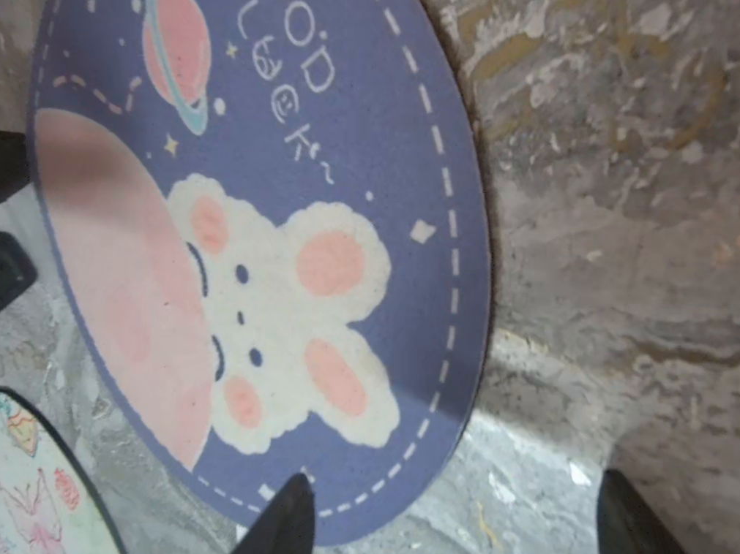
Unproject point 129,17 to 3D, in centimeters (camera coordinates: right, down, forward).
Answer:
(-6.6, -6.9, 14.6)

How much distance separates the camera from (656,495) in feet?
0.30

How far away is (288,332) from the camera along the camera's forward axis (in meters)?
0.14

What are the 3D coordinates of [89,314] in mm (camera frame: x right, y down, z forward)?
(-100, 11, 207)

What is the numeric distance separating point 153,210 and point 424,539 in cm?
11.8

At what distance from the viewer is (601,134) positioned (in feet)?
0.26

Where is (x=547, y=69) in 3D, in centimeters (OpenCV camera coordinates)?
(3.2, -3.5, 8.1)

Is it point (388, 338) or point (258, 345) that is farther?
point (258, 345)

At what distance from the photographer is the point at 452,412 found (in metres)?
0.11

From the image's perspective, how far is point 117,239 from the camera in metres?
0.18

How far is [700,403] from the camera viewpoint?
0.08m

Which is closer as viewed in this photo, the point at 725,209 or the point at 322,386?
the point at 725,209

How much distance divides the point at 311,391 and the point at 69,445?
0.17m

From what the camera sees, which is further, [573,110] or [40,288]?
[40,288]

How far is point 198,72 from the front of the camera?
0.13 m

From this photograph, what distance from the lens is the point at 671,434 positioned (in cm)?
8.5

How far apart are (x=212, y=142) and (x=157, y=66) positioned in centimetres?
2.7

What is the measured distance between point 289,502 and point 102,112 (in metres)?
0.13

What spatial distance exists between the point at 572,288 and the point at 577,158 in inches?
0.92

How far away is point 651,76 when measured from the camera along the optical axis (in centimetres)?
7.1

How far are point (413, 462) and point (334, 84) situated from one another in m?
0.09

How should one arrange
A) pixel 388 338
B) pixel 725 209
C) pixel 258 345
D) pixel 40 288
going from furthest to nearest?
pixel 40 288, pixel 258 345, pixel 388 338, pixel 725 209

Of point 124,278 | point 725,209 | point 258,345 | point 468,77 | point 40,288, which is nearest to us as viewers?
point 725,209
